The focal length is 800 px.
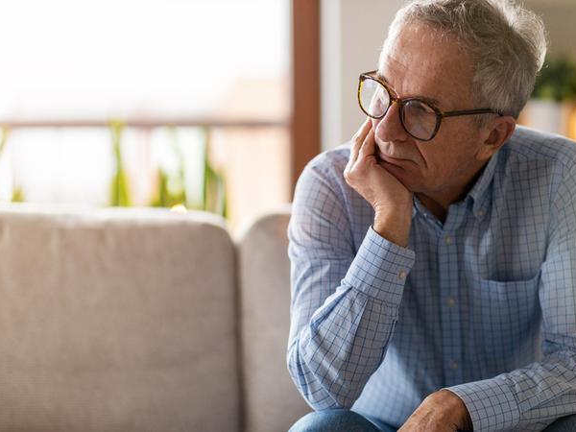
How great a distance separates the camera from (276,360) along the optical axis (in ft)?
5.53

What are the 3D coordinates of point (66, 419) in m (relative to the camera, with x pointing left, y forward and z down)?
(0.46, 1.68, 0.42)

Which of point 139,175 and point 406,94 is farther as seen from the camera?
point 139,175

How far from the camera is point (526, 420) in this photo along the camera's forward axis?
1.25 m

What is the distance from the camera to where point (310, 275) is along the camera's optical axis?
4.57 ft

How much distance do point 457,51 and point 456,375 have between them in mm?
591

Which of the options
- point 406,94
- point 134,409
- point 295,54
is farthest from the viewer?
point 295,54

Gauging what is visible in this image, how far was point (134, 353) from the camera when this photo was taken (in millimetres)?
1679

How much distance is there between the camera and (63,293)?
1.69 metres

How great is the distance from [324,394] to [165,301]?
1.65 feet

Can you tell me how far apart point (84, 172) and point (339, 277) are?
85.1 inches

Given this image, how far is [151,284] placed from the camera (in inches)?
66.6

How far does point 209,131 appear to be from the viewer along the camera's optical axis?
10.6 ft

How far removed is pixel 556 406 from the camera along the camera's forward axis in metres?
1.25

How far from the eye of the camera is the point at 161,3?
126 inches

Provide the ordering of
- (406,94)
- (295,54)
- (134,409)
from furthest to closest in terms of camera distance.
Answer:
1. (295,54)
2. (134,409)
3. (406,94)

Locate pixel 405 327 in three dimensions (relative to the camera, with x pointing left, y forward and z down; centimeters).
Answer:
(-22, 147, 21)

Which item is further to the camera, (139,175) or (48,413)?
(139,175)

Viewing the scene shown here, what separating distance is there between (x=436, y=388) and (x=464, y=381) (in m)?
0.05

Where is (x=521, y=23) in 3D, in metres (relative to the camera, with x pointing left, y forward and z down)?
(-0.41, 1.39, -0.34)

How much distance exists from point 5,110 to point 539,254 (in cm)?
251

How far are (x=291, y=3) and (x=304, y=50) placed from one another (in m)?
0.19

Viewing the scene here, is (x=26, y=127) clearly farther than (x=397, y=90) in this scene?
Yes
